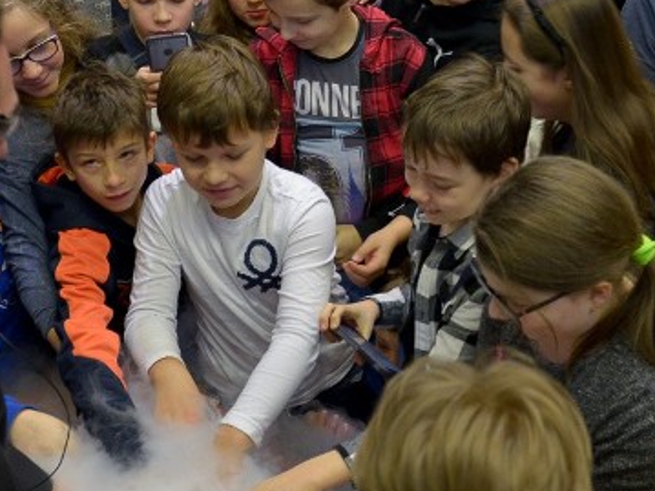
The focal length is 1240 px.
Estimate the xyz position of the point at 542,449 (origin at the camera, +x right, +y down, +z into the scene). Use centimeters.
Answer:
(21, 20, 121)

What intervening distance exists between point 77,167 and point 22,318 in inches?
13.1

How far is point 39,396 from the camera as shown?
2.40m

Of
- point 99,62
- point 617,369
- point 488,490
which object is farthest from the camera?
point 99,62

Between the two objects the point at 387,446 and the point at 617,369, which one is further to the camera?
the point at 617,369

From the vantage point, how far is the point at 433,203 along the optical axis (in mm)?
2318

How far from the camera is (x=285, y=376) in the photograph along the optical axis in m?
2.28

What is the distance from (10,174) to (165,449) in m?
0.83

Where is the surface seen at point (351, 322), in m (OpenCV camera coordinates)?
(0.05, 0.15, 2.43)

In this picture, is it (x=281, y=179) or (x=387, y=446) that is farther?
(x=281, y=179)

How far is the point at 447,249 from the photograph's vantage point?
7.71ft

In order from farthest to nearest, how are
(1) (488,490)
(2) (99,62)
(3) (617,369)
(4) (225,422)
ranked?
(2) (99,62) > (4) (225,422) > (3) (617,369) > (1) (488,490)

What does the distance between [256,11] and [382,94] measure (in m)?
0.55

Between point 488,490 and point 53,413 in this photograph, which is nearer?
point 488,490

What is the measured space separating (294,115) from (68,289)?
0.74 m

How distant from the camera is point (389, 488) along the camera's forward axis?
123cm

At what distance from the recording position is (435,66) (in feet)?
9.99

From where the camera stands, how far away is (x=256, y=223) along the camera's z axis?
7.97 ft

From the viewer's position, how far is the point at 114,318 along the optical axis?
8.53 feet

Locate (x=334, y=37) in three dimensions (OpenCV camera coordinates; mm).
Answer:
(18, -492, 2932)

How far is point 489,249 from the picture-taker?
1.81 meters

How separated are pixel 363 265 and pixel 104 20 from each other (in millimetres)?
1228

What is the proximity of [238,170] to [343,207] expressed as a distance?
2.18 feet
